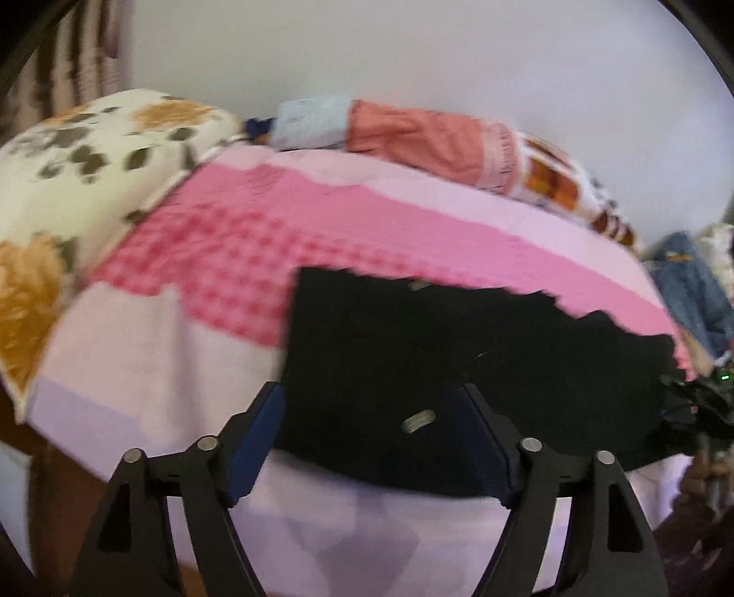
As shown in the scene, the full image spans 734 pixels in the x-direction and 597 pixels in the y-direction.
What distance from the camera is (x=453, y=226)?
39.4cm

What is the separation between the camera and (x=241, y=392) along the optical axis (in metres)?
0.201

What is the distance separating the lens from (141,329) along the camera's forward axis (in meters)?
0.210

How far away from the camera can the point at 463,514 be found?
0.525 feet

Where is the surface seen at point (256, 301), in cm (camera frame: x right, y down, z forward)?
(-10.6, -0.8, 25.4)

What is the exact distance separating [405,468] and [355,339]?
3.89 inches

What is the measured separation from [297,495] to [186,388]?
0.370 ft

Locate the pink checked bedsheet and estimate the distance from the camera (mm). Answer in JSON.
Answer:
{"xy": [220, 257], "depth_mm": 271}

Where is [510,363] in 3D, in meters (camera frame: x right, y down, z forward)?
(0.133, 0.050, 0.235)

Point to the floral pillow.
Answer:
(69,184)

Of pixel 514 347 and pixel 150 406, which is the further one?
pixel 514 347

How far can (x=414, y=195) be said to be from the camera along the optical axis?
42.7 cm

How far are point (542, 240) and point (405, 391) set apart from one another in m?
0.419

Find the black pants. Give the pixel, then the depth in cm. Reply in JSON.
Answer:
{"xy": [459, 368], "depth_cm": 21.7}

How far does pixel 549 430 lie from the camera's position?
0.675 feet

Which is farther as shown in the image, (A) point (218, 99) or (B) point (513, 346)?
(A) point (218, 99)

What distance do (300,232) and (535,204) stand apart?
0.512 meters

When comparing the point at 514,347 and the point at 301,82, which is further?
the point at 301,82

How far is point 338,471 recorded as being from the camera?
162 mm

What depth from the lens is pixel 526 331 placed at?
262 millimetres
